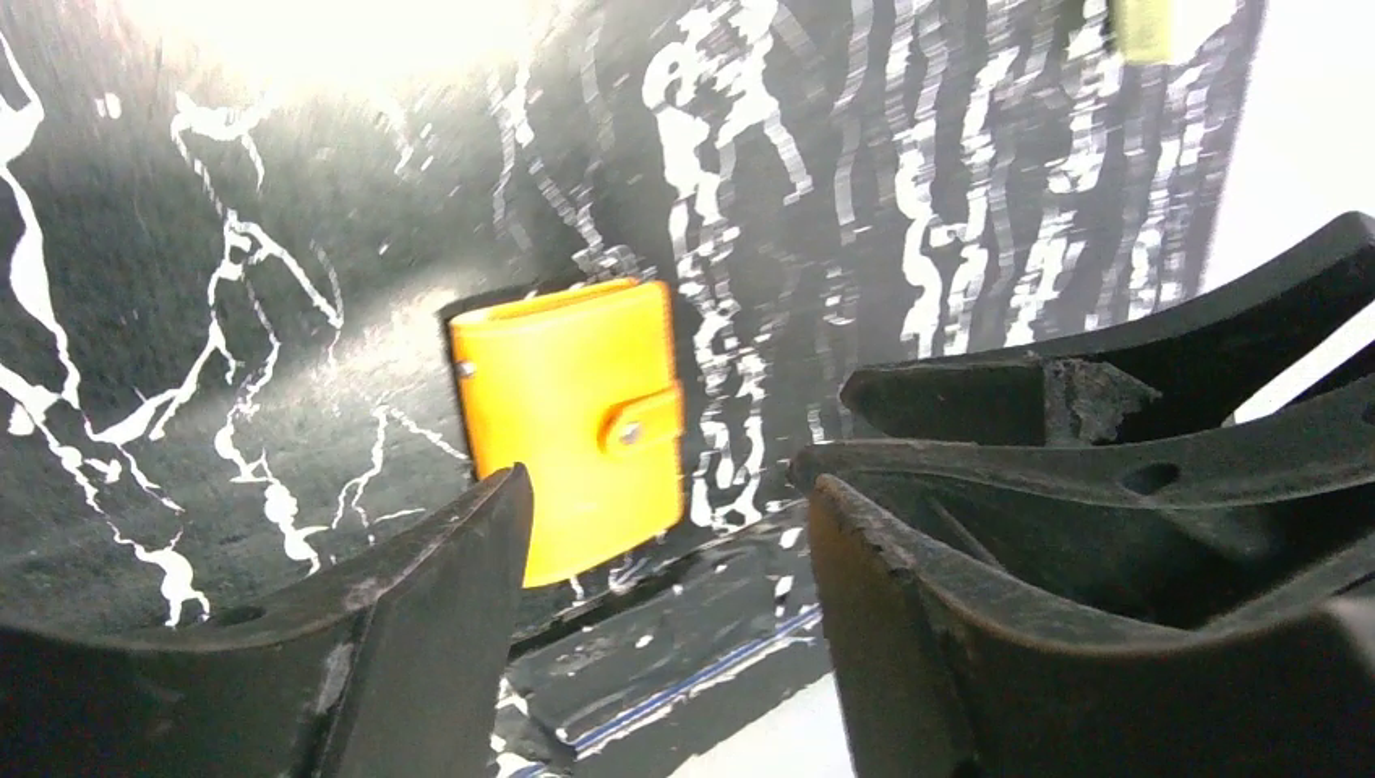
Edge to edge, how wide is the card holder seen at (569, 393)?
Options: 3.2 in | 5.7 in | 10.2 in
3.2 in
How far back from the lens is the card holder seen at (569, 393)?
Options: 9.6 in | 33.2 in | 17.9 in
9.6 in
